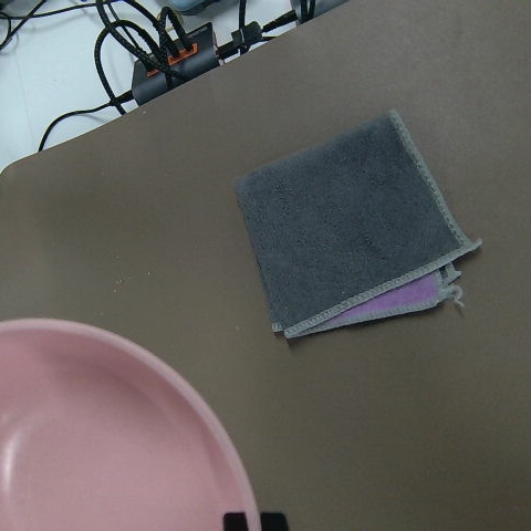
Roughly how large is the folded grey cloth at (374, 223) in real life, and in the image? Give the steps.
Physical size: about 12.9 cm
Endpoints: (255, 255), (446, 204)
Apparent size = sqrt((446 - 255)^2 + (255 - 204)^2) = 198 px
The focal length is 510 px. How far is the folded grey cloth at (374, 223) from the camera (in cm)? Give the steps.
Depth = focal length * physical size / apparent size = 510 * 12.9 / 198 = 33.2 cm
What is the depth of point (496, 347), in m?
0.310
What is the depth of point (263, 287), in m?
0.367
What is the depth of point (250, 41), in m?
0.440
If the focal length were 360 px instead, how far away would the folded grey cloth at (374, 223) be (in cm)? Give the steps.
Depth = focal length * physical size / apparent size = 360 * 12.9 / 198 = 23.5 cm
